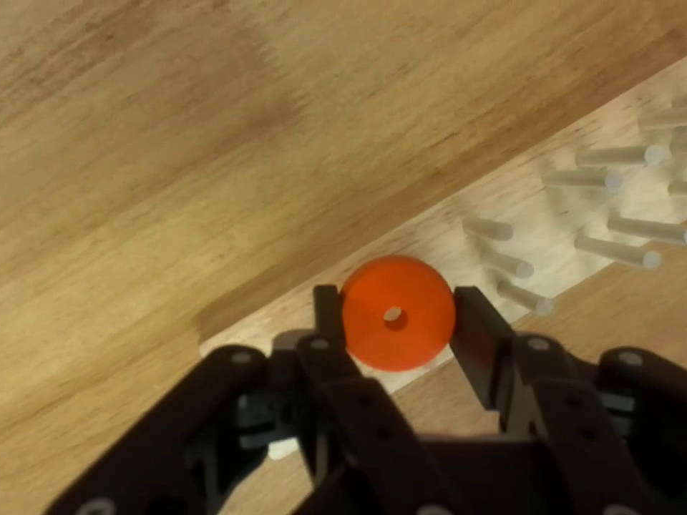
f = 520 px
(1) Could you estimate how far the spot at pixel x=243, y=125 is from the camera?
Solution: Approximately 18.7 centimeters.
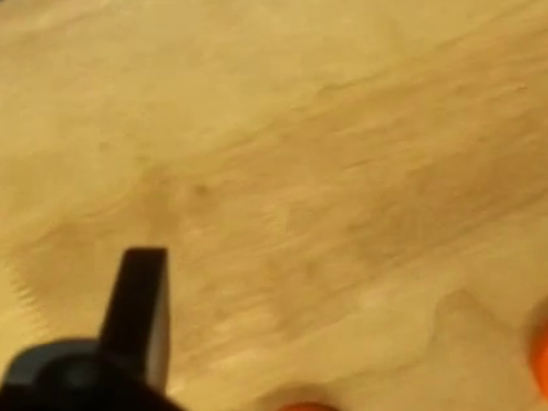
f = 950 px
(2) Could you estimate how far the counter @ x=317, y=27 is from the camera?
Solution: Approximately 30.5 centimeters.
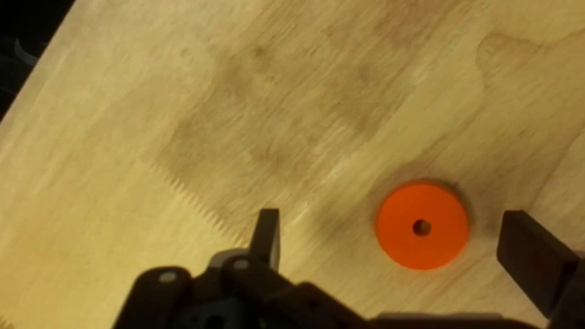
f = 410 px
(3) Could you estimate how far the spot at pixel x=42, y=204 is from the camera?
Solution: Approximately 22.0 centimeters.
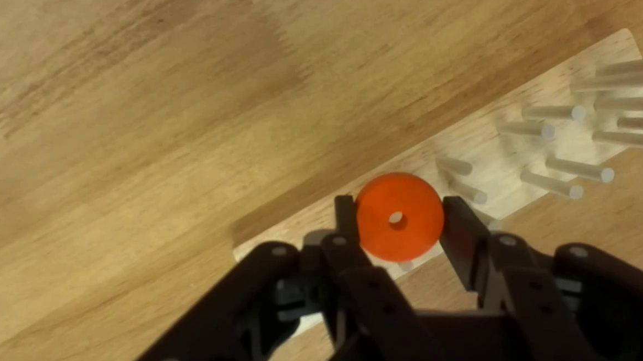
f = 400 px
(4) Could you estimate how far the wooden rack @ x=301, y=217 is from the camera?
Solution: Approximately 19.9 centimeters.
